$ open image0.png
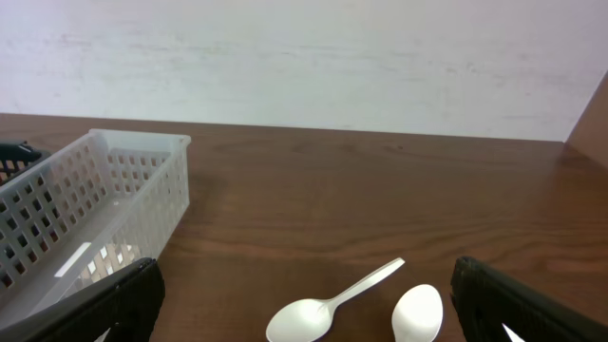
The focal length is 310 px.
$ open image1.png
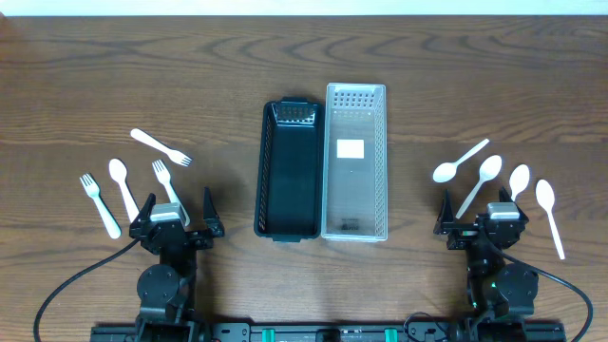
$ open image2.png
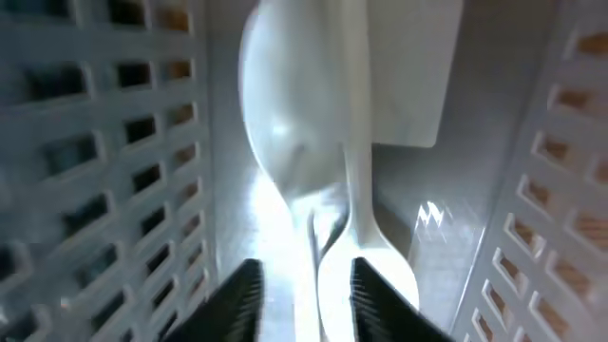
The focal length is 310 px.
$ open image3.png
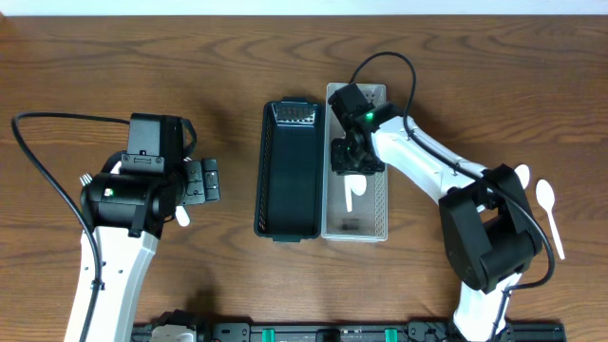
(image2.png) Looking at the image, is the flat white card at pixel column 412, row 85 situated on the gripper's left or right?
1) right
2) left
1

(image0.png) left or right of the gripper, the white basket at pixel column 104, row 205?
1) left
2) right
1

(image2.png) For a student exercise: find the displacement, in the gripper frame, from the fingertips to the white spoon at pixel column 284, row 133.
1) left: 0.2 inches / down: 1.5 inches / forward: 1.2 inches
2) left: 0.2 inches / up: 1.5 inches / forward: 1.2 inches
2

